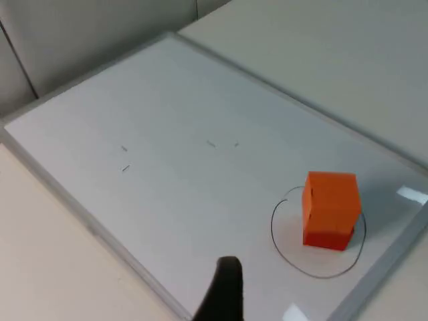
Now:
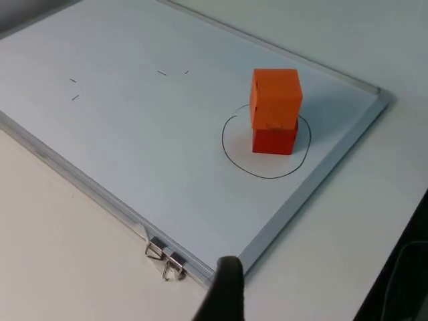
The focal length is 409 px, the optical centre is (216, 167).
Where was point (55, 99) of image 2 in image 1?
[108, 168]
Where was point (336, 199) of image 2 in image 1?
[390, 310]
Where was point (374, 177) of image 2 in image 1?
out of view
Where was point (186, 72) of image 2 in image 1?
[237, 142]
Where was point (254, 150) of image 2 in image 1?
[305, 243]
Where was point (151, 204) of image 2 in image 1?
[196, 299]
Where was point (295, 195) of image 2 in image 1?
[346, 302]
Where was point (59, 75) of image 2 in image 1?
[112, 140]
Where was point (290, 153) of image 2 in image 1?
[343, 250]
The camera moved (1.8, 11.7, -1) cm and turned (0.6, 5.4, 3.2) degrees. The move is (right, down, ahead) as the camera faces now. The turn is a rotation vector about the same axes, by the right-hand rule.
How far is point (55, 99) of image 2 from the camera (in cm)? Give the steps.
In image 1: (108, 168)
Lens distortion: small
Corrected for the turn = (108, 168) rotated by (-0.6, -5.4, -3.2) degrees = (66, 180)
Shift in y = 180 − 99 = 81 px
Pixels from centre = 180 − 167 = 13 px
Depth = (focal length × move down − pixels from centre × move ahead) ÷ shift = (409 × 11.7 − 13 × (-1)) ÷ 81 = (4785.3 − (-13)) ÷ 81 = 4798.3 ÷ 81 = 59.2 cm
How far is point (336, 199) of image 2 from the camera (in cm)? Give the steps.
In image 1: (390, 310)
Lens distortion: small
Corrected for the turn = (390, 310) rotated by (-0.6, -5.4, -3.2) degrees = (354, 301)
Shift in y = 301 − 199 = 102 px
Pixels from centre = 301 − 167 = 134 px
Depth = (focal length × move down − pixels from centre × move ahead) ÷ shift = (409 × 11.7 − 134 × (-1)) ÷ 102 = (4785.3 − (-134)) ÷ 102 = 4919.3 ÷ 102 = 48.2 cm
